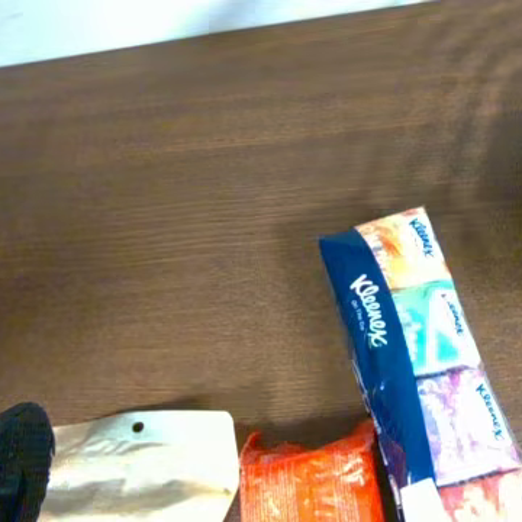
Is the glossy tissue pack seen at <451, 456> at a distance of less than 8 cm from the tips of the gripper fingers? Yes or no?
No
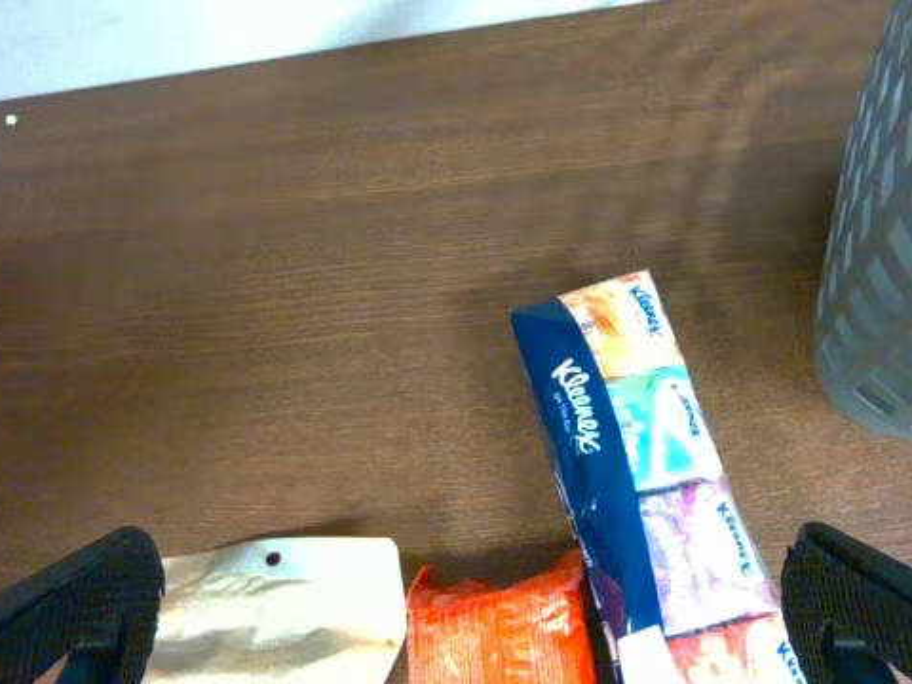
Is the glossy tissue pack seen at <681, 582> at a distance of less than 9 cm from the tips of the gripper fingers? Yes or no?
No
